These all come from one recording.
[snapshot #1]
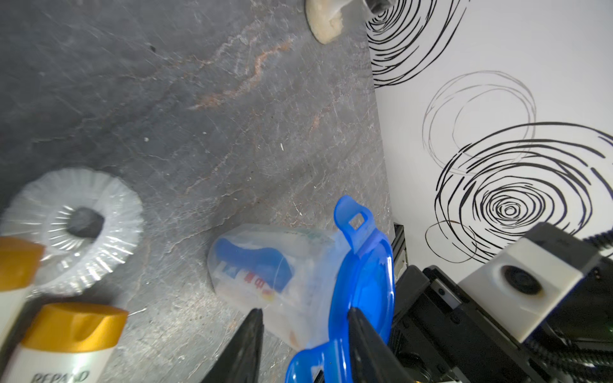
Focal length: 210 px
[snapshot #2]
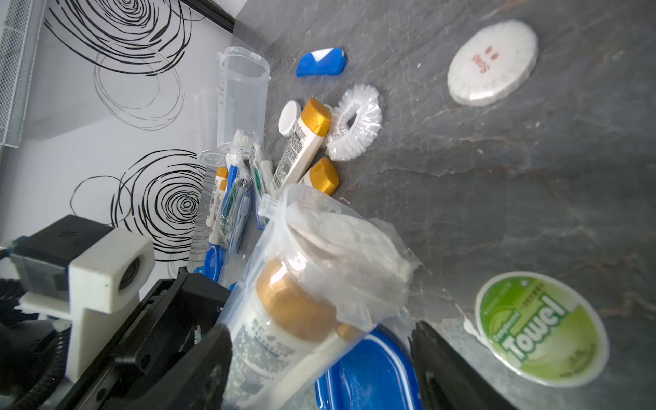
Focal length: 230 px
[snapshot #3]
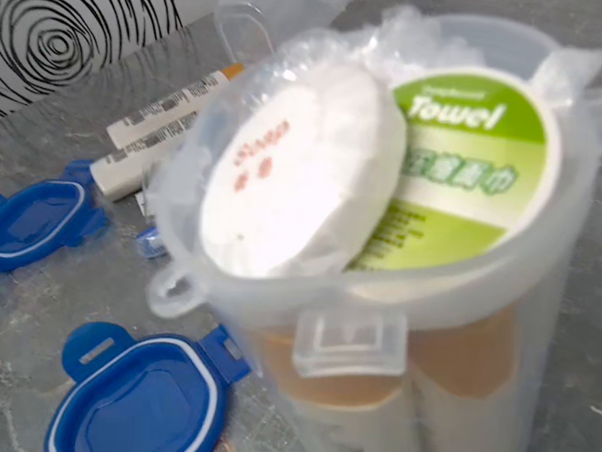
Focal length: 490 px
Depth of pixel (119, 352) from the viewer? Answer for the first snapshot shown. 15.3 centimetres
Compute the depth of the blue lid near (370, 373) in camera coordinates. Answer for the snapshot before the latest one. 17.6 centimetres
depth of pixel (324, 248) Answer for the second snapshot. 9.3 centimetres
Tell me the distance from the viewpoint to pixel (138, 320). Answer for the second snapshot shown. 16.4 centimetres
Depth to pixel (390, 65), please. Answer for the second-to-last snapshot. 21.1 centimetres
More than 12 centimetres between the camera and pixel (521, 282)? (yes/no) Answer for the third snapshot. no
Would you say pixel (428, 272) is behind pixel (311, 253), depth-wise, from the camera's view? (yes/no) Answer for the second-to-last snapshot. yes
